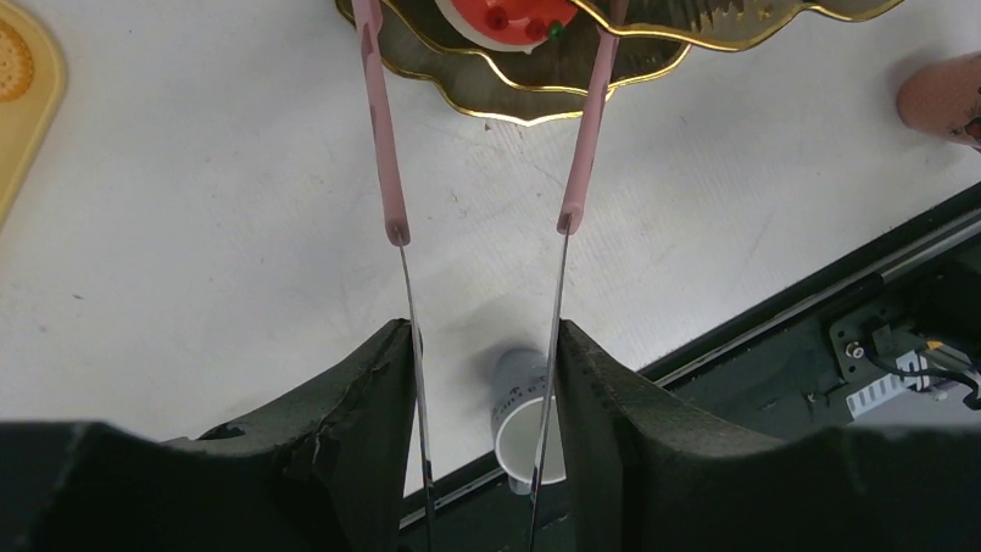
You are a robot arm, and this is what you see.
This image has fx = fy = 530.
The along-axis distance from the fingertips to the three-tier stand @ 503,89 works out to 8.2 in.
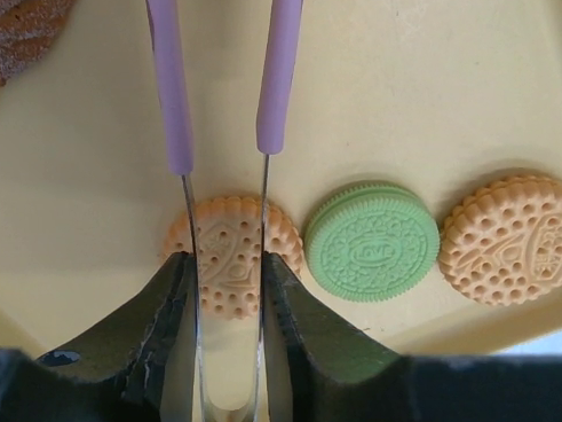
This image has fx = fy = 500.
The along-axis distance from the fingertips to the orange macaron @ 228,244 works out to 0.5 in.
